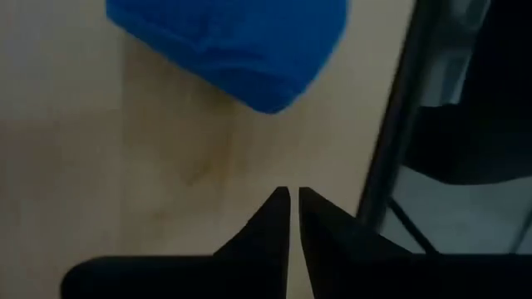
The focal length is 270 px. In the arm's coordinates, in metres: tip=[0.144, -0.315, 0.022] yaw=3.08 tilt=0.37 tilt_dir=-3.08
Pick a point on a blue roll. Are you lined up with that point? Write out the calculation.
Blue roll: pixel (233, 46)
Spot straight below the gripper: (272, 178)
Gap right in the picture ≈ -0.027 m
Gap up in the picture ≈ 0.056 m
Picture right, in the arm's axes = (cos(yaw), sin(yaw)) = (cos(3.08), sin(3.08)) = (-0.998, 0.062)
Picture up, in the arm's axes = (-sin(yaw), cos(yaw)) = (-0.062, -0.998)
Move = gap right · picture right + gap up · picture up = -0.027 · (-0.998, 0.062) + 0.056 · (-0.062, -0.998) = (0.023, -0.058) m
Goal = tip + move = (0.144, -0.315) + (0.023, -0.058) = (0.167, -0.373) m
Distance to move = √(0.023² + (-0.058)²) = 0.062 m
Lined up (within 0.02 m)? 0.062 ≥ 0.02, so no
